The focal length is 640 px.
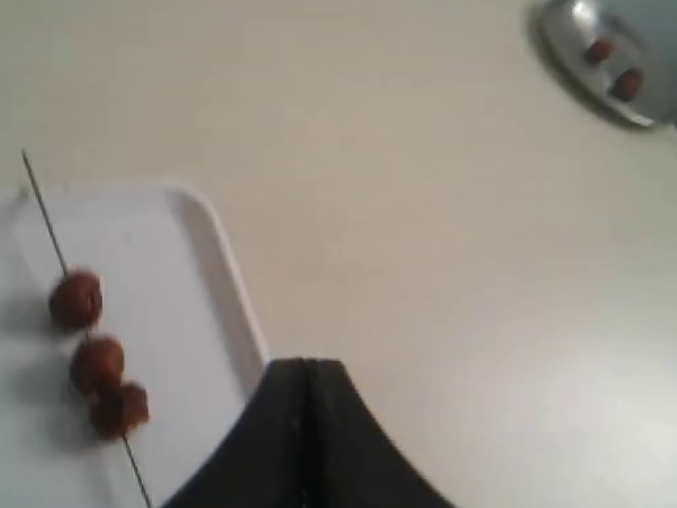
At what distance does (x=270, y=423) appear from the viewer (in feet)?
0.298

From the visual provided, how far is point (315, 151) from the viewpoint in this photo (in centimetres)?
48.5

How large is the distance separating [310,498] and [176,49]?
43.5cm

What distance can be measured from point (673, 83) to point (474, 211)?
0.470 meters

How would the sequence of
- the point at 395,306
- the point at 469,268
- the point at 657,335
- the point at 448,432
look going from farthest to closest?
the point at 657,335 > the point at 469,268 > the point at 395,306 > the point at 448,432

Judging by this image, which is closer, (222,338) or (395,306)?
(222,338)

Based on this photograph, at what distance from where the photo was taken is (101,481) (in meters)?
0.302

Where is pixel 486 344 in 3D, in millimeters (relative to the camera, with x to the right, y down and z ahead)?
(103, 63, 461)

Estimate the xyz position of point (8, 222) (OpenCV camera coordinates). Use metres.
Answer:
(-0.178, -0.017, 0.342)

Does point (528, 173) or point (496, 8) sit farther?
point (496, 8)

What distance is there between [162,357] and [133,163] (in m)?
0.131

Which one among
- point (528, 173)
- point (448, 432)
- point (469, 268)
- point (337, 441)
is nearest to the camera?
point (337, 441)

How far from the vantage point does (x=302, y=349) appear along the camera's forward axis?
1.279 ft

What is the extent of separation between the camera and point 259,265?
1.333 feet

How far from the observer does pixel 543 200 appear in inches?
23.02

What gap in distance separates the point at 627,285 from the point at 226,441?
1.808 ft

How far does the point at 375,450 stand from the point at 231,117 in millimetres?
406

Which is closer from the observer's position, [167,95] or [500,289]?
[167,95]

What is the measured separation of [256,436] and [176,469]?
257 mm

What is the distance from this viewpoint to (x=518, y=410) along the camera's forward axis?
0.442 meters

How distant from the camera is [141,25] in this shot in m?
0.467

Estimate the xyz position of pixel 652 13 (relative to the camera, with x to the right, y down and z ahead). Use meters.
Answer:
(0.412, -0.317, 0.874)

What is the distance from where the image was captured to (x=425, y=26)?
65.6cm
